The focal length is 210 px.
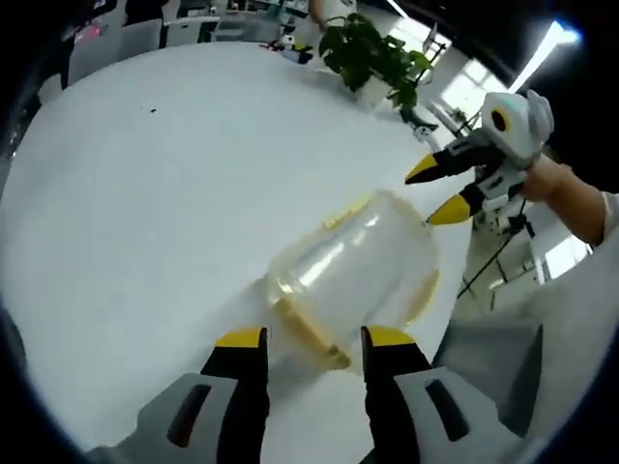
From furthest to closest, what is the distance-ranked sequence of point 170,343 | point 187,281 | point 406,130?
1. point 406,130
2. point 187,281
3. point 170,343

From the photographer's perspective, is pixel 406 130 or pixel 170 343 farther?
pixel 406 130

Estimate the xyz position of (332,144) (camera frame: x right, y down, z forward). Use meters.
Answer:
(0.032, -0.163, 0.353)

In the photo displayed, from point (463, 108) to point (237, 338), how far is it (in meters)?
5.42

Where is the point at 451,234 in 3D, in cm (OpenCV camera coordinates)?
(31.1, 0.3, 39.5)

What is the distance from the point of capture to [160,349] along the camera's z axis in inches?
4.63

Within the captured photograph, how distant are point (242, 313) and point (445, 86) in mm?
5479

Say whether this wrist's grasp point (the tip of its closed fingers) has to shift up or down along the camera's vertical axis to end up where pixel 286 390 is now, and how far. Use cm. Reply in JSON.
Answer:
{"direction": "down", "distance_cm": 9.3}

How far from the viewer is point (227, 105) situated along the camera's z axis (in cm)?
29.9

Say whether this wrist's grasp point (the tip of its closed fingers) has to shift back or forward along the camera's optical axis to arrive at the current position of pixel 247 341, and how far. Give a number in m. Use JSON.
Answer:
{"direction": "back", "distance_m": 0.038}

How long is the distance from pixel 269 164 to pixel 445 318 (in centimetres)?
36.3

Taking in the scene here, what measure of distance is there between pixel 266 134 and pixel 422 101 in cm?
499.6

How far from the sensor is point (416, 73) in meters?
1.39

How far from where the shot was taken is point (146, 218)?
16.3cm

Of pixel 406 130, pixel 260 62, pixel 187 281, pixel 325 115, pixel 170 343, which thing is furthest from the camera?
pixel 406 130

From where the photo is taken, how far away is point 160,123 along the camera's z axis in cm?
22.2

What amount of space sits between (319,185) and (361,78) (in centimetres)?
44.2

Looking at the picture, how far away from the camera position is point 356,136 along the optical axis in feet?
1.34

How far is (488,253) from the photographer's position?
2.35 m

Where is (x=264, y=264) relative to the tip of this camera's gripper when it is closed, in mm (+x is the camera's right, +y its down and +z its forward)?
(-47, -19, 75)

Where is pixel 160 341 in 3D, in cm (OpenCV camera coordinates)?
(-13.4, 9.4, 12.1)

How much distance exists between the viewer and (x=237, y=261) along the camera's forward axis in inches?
7.44

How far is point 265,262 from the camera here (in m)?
0.20

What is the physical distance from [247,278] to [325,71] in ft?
2.79

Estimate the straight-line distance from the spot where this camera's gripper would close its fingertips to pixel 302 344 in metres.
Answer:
0.08

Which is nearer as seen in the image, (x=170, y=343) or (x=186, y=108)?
(x=170, y=343)

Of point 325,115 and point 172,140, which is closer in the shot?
point 172,140
